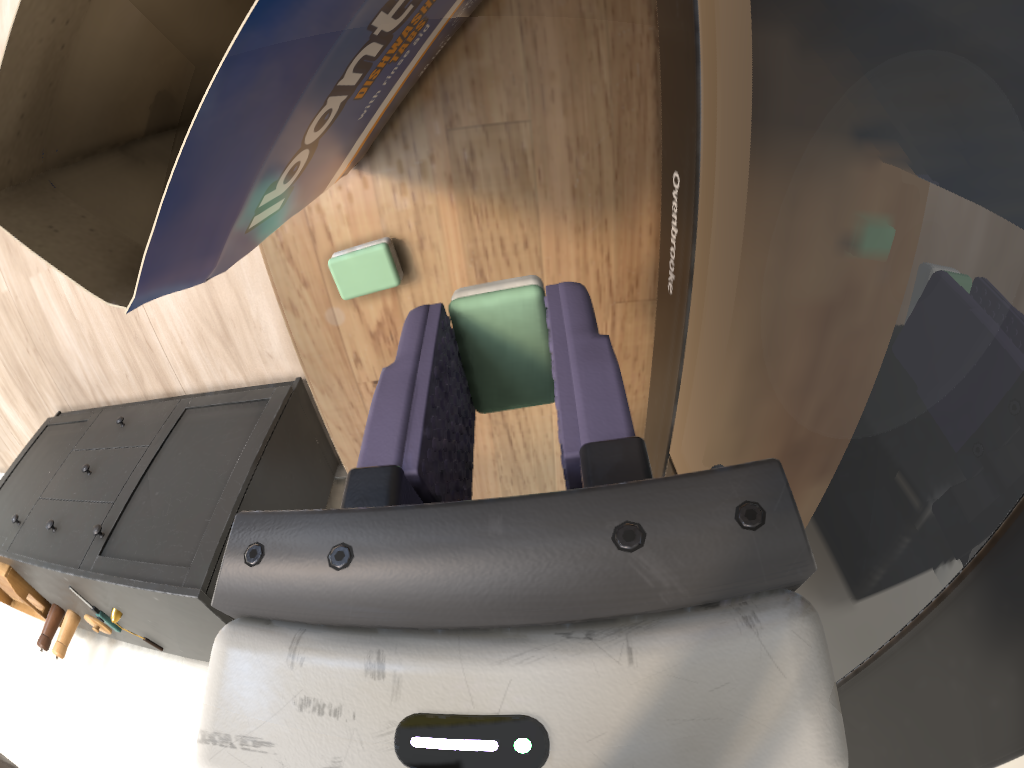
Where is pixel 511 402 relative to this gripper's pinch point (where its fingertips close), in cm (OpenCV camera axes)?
(0.1, 1.6, 0.2)

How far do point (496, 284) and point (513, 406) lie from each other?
3.5 centimetres

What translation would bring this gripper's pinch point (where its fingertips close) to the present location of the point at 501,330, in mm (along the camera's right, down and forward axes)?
(-1, -3, -8)

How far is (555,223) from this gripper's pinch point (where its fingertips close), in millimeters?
137

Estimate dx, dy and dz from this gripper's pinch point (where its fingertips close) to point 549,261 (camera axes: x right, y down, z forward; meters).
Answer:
(0.022, -0.058, 0.124)

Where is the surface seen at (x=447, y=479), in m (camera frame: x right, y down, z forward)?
(-0.014, 0.021, 0.101)

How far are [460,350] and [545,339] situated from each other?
2.3cm

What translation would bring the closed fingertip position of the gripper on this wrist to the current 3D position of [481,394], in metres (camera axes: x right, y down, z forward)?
(-0.007, 0.014, 0.001)

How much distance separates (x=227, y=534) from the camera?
882 millimetres

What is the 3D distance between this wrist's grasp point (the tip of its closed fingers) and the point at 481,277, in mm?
138

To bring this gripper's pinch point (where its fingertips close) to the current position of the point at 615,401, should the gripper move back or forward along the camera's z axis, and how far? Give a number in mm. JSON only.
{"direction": "back", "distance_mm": 46}

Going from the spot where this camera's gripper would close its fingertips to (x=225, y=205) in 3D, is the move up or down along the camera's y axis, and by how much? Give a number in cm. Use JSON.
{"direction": "up", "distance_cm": 2.6}

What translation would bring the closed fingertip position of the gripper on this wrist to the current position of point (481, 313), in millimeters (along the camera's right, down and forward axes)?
(-7, -8, -11)

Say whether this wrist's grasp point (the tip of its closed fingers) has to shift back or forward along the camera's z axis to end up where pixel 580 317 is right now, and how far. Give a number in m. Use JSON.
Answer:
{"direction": "back", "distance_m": 0.027}

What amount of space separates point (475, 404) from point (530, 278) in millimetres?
39

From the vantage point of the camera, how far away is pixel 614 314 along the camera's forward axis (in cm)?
27.6

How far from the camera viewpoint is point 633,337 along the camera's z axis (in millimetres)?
287

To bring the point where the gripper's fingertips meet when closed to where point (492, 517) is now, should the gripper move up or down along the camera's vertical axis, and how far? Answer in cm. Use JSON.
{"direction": "down", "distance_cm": 3.0}

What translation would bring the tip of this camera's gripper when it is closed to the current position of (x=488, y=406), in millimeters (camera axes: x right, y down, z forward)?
(-5, 17, 3)

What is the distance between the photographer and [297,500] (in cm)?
124.7
